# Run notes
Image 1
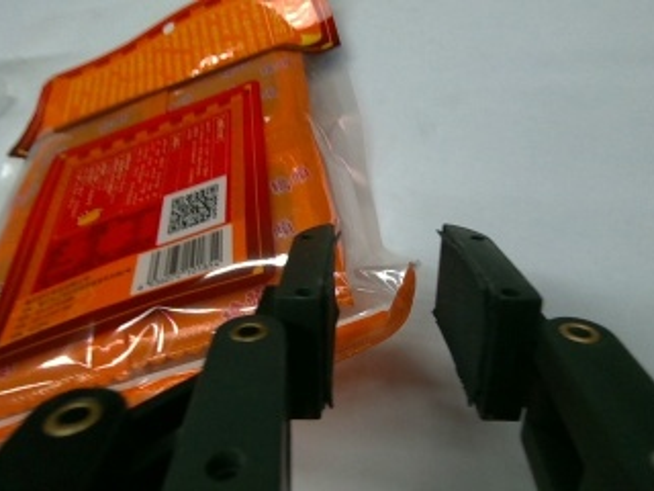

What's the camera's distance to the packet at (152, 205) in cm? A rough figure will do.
Approximately 17cm
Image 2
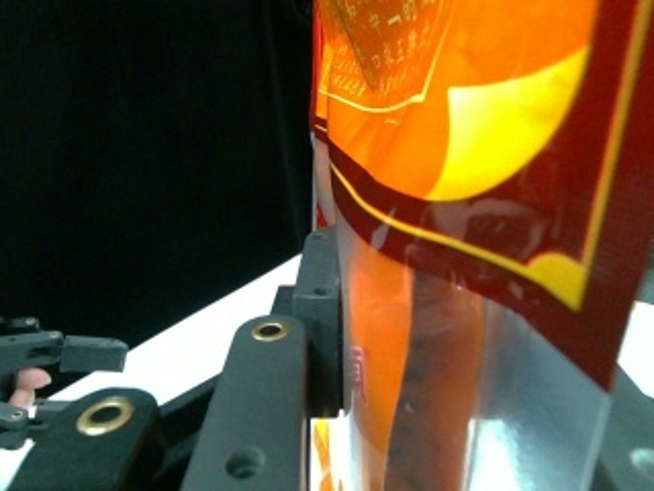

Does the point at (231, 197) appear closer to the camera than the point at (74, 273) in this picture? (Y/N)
N
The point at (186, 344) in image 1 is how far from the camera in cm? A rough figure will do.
Approximately 13cm
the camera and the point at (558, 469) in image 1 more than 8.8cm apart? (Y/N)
N
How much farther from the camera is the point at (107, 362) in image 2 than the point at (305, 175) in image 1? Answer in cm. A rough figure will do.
16cm
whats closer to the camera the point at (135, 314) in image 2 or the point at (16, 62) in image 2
The point at (16, 62) in image 2
